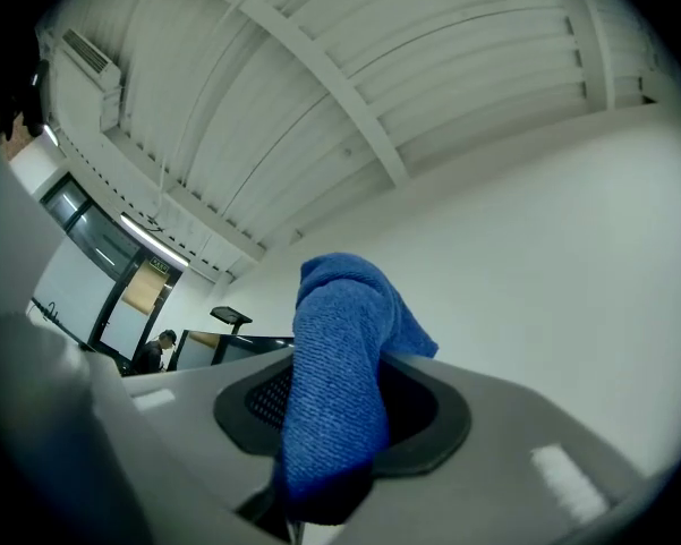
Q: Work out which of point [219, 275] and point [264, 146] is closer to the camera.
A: Point [264, 146]
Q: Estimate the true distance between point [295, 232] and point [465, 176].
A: 1.5 meters
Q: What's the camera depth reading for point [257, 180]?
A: 1.3 meters
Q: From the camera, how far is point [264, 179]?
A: 1.3 meters
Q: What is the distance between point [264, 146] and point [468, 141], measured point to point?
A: 1.4 meters
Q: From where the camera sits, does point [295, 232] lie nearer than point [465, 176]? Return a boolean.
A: False
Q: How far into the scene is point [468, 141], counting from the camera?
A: 0.7 meters
